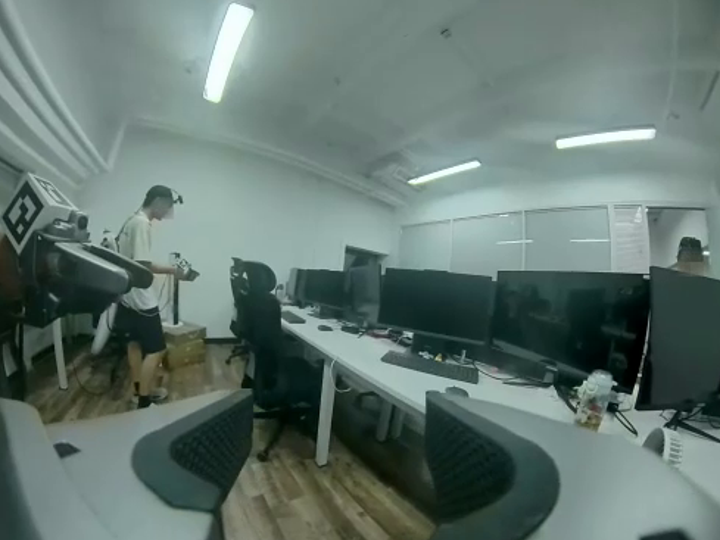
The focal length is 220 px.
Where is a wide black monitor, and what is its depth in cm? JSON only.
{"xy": [426, 302], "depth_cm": 106.4}
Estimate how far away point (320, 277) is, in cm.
207.3
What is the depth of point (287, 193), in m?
3.313
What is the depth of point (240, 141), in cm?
259.7
